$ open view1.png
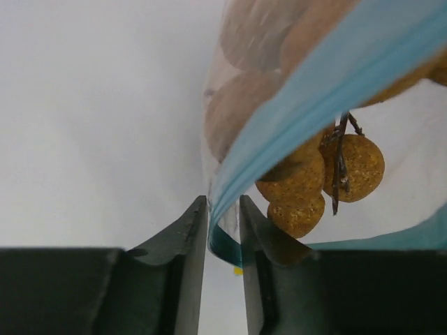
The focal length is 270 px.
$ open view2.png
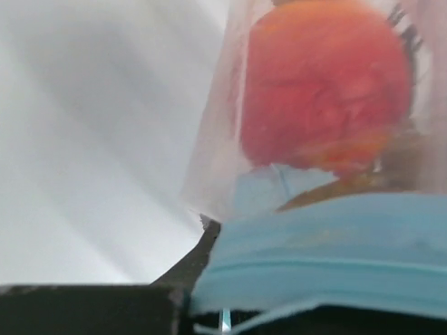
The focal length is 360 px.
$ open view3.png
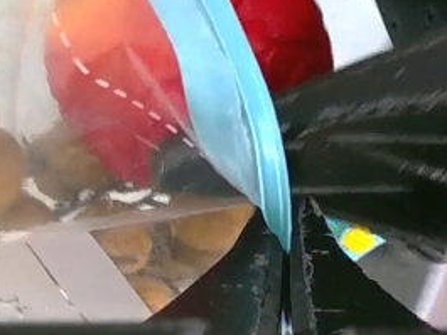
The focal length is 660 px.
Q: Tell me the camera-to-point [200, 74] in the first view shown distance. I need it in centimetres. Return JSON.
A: {"result_cm": 21.9}
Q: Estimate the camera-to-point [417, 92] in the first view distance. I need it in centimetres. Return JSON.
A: {"result_cm": 20.8}
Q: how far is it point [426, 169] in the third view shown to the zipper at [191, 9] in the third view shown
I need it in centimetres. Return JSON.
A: {"result_cm": 6.5}
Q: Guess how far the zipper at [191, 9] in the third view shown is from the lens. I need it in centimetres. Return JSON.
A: {"result_cm": 12.4}
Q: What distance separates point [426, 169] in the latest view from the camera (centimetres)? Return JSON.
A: {"result_cm": 14.8}
